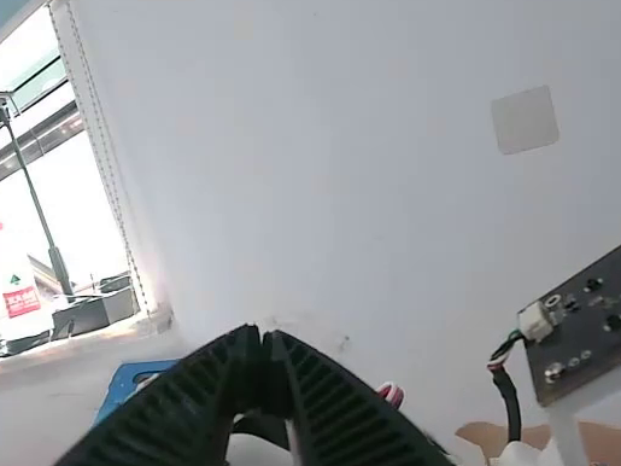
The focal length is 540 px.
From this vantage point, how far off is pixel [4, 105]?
~109.7 cm

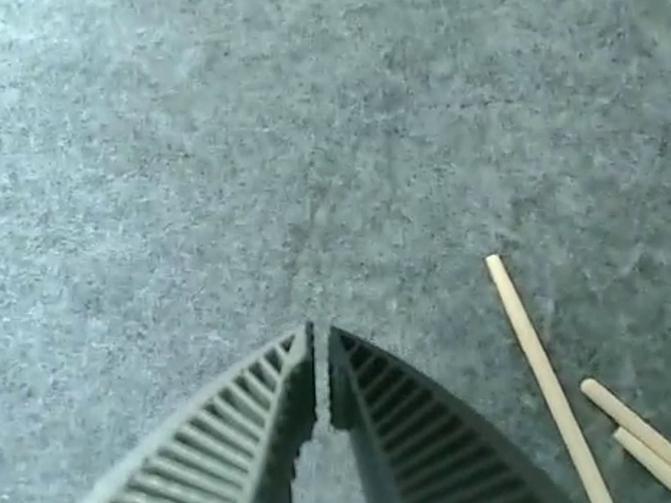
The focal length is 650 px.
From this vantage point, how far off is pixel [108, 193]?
~23.7 cm

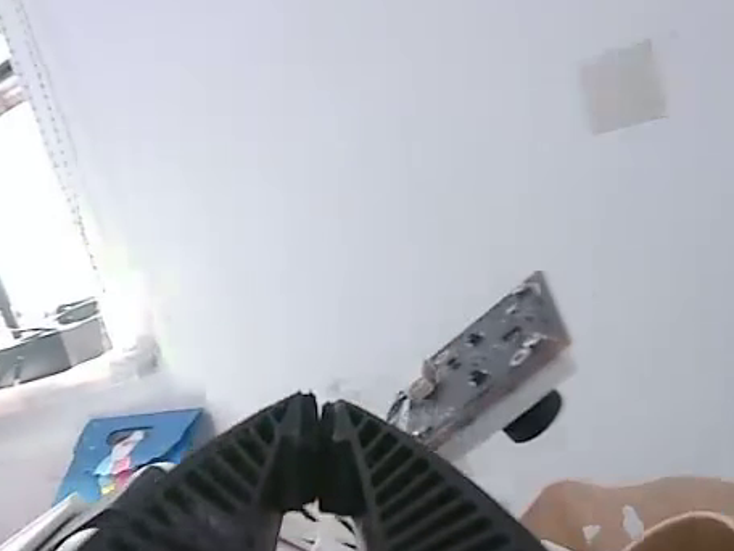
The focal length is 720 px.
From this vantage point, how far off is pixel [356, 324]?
~69.5 cm

